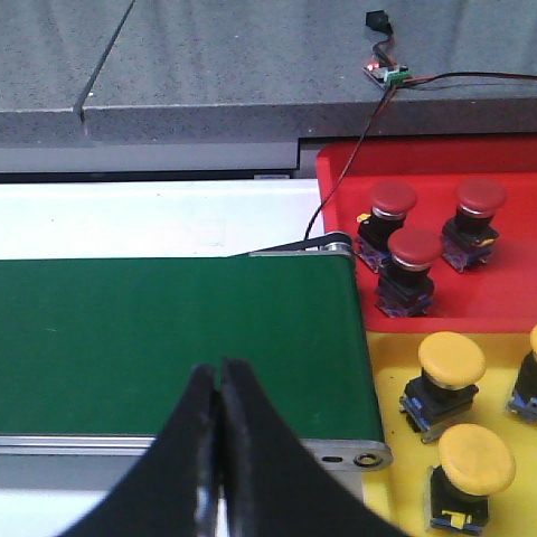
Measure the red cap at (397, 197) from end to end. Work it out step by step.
True size ≈ 3.7 cm
Opposite edges: (369, 197), (416, 197)
Size in the image = 416 - 369 = 47 px
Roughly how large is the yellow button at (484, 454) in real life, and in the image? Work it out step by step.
True size ≈ 3.5 cm
Opposite edges: (446, 474), (505, 444)
Size in the image = sqrt((505 - 446)^2 + (474 - 444)^2) = 66 px
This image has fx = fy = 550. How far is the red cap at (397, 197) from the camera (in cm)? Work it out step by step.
Depth = focal length * true size / size in the image = 550 * 3.7 / 47 = 43.3 cm
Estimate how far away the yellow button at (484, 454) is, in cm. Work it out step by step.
Depth = focal length * true size / size in the image = 550 * 3.5 / 66 = 29.2 cm
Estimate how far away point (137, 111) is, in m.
0.544
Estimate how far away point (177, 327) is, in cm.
37.4
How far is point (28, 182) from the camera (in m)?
0.636
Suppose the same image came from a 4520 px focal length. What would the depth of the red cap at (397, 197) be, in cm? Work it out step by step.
Depth = focal length * true size / size in the image = 4520 * 3.7 / 47 = 355.8 cm
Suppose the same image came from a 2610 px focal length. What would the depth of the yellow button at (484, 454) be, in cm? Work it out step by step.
Depth = focal length * true size / size in the image = 2610 * 3.5 / 66 = 138.4 cm
